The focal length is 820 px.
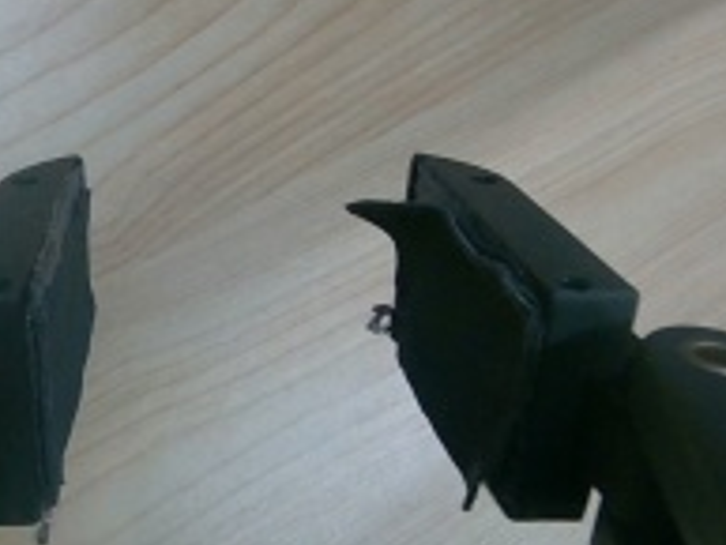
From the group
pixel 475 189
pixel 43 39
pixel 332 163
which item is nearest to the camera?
pixel 475 189

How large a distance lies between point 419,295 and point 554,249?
2.4 centimetres

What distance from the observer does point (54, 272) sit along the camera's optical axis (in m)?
0.085

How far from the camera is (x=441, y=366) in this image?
10.4cm

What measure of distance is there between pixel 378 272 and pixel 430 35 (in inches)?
2.62

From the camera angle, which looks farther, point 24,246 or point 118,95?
point 118,95

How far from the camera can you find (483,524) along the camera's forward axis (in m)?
0.204

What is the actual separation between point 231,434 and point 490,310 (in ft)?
0.348

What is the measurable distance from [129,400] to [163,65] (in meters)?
0.080

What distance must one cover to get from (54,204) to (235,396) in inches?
3.81

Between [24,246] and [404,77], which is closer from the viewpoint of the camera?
[24,246]

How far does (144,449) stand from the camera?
17.5 centimetres

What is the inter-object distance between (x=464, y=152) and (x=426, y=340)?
0.389 ft

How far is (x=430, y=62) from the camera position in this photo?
0.220 metres

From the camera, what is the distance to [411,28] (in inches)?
8.64

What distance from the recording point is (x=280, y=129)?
200mm

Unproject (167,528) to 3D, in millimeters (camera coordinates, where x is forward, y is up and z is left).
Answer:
(174, -56, 42)

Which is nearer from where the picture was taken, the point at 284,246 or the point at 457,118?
the point at 284,246

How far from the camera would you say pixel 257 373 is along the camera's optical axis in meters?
0.188

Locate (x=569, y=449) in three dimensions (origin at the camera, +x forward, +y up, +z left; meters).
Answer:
(0.090, -0.018, -0.020)

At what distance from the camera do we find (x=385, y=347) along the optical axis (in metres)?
0.202

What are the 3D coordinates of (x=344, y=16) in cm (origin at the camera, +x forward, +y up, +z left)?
(21.2, 6.6, 0.5)

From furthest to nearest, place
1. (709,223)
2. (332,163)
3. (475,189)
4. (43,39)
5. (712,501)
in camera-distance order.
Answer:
(709,223) → (332,163) → (43,39) → (475,189) → (712,501)
